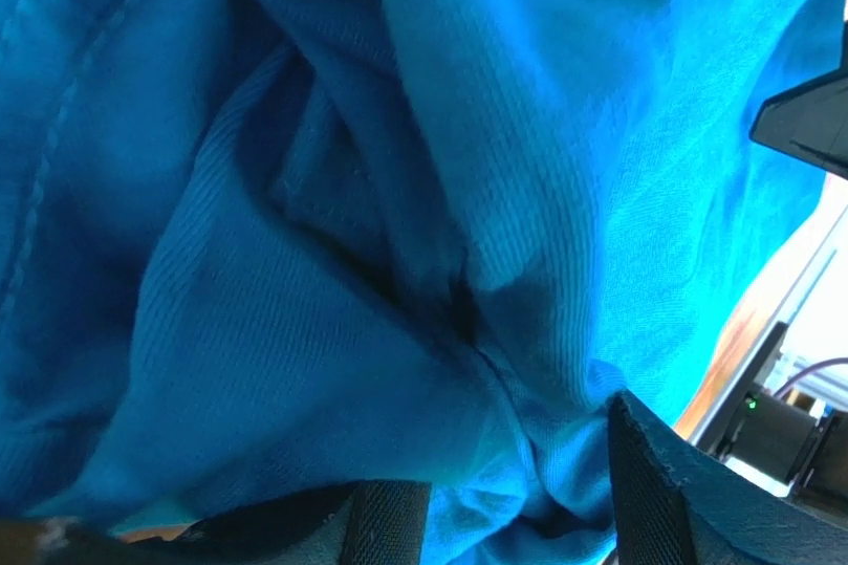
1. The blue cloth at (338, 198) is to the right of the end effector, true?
No
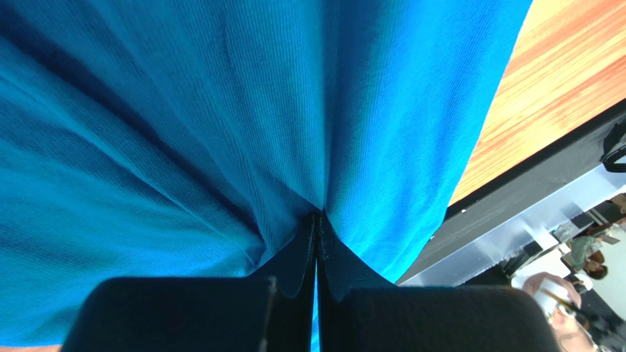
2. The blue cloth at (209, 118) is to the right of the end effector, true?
No
